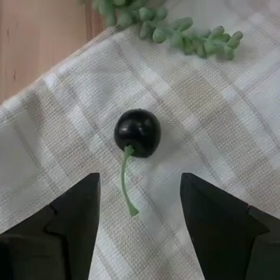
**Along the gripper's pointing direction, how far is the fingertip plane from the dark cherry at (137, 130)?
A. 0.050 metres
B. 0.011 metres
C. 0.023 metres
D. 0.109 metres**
C

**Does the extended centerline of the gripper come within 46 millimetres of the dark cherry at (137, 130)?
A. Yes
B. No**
A

